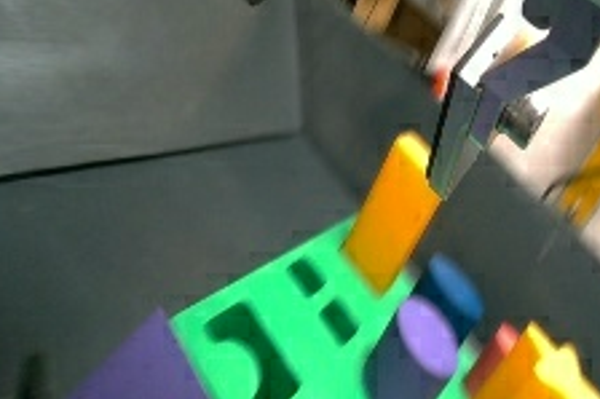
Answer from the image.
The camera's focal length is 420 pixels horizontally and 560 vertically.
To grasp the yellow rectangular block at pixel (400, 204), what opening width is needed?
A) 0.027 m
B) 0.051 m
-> B)
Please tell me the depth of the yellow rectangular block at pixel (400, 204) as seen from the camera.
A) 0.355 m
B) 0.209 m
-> A)
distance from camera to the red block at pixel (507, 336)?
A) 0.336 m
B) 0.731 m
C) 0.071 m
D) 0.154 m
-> A)
